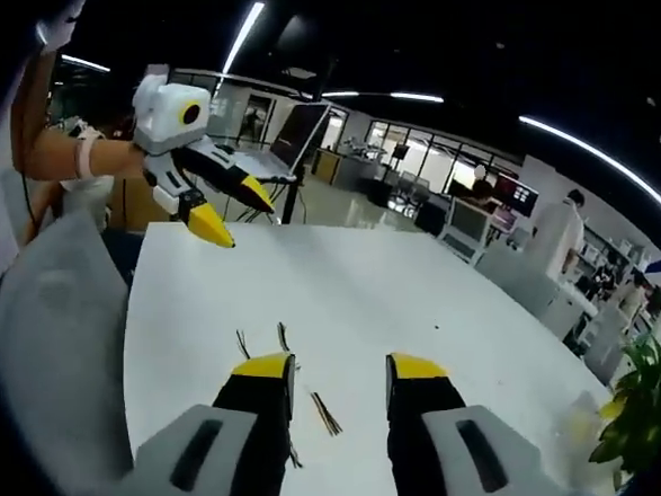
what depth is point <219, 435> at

about 4.6cm

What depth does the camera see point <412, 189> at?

about 487.9cm

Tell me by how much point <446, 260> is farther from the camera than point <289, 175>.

about 28.1cm

